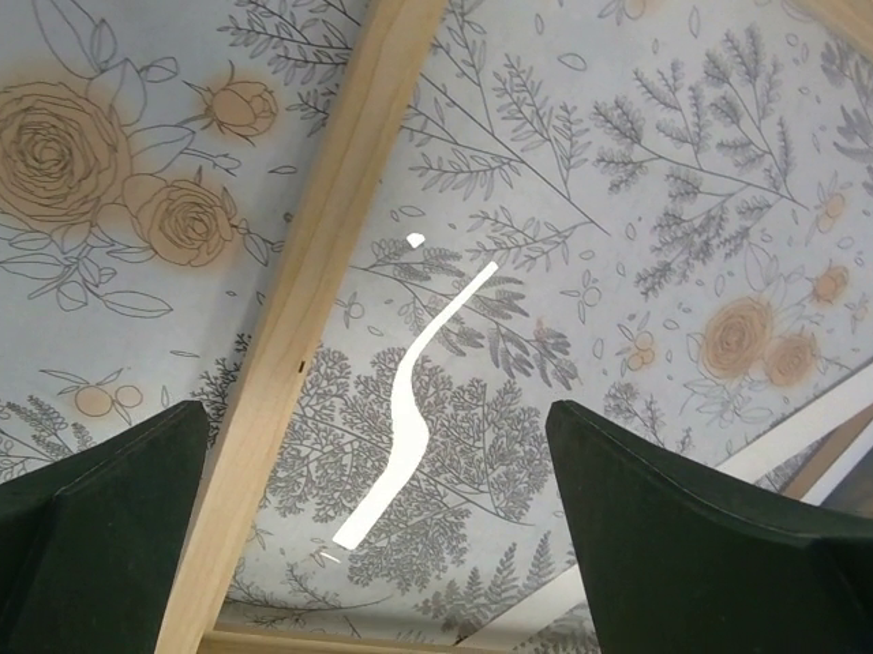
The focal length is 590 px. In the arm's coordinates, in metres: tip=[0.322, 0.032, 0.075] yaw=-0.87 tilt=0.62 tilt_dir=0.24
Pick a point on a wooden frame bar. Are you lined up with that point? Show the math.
Wooden frame bar: at (263, 380)
Spot straight below the gripper: (327, 331)
Gap right in the image ≈ -0.024 m
Gap up in the image ≈ -0.013 m
Image right, in the arm's axes = (cos(yaw), sin(yaw)) = (cos(-0.87), sin(-0.87)) = (0.645, -0.764)
Image up, in the arm's axes = (-sin(yaw), cos(yaw)) = (0.764, 0.645)
Move = gap right × image right + gap up × image up = -0.024 × (0.645, -0.764) + (-0.013) × (0.764, 0.645) = (-0.025, 0.010) m
New position = tip + move = (0.322, 0.032) + (-0.025, 0.010) = (0.297, 0.042) m
Distance to move = √((-0.025)² + 0.010²) = 0.027 m
Lined up (within 0.02 m)? 0.027 ≥ 0.02, so no
